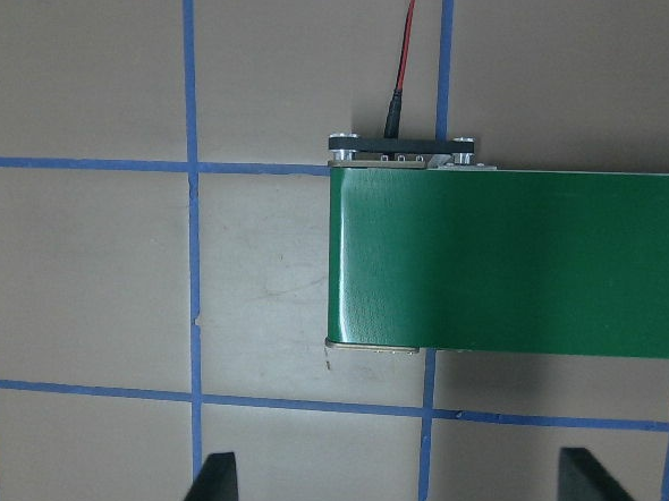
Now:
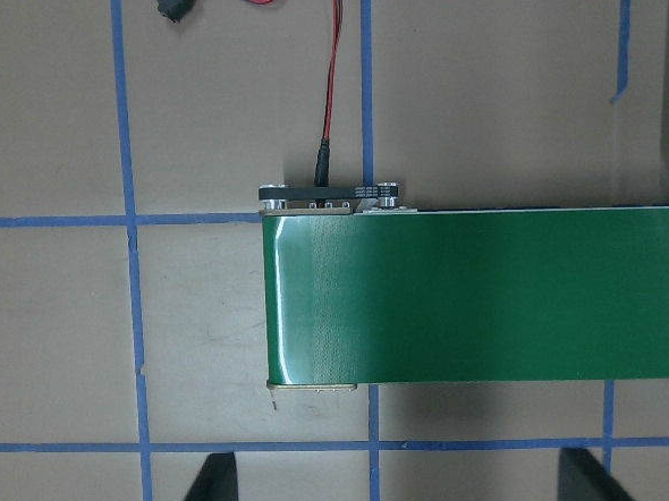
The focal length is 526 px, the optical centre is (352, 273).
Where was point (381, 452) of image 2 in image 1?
[434, 421]
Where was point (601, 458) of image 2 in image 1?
[666, 445]
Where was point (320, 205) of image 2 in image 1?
[392, 158]
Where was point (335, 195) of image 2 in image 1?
[407, 148]
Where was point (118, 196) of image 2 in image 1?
[181, 142]
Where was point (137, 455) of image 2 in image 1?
[189, 405]
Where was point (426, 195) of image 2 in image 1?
[503, 153]
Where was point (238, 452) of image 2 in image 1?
[288, 412]
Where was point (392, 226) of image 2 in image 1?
[465, 183]
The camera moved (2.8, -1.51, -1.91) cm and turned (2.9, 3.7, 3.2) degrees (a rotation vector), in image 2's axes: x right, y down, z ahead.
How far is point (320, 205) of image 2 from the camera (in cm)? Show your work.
Same point in image 1: (392, 158)
Lens distortion: small
Corrected for the turn = (392, 158) rotated by (-2.9, -3.7, -3.2) degrees = (352, 185)
Disparity in x = 352 - 320 = 32 px
Pixels from centre = 352 - 352 = 0 px
Depth = (focal length · move right - pixels from centre · move ahead) / disparity = (526 · 2.8 - 0 · (-1.91)) / 32 = (1472.8 - 0) / 32 = 1472.8 / 32 = 46.0 cm
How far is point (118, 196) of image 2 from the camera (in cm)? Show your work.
Same point in image 1: (181, 142)
Lens distortion: small
Corrected for the turn = (181, 142) rotated by (-2.9, -3.7, -3.2) degrees = (138, 178)
Disparity in x = 138 - 118 = 20 px
Pixels from centre = 138 - 352 = -214 px
Depth = (focal length · move right - pixels from centre · move ahead) / disparity = (526 · 2.8 - (-214) · (-1.91)) / 20 = (1472.8 - 408.74) / 20 = 1064.06 / 20 = 53.2 cm
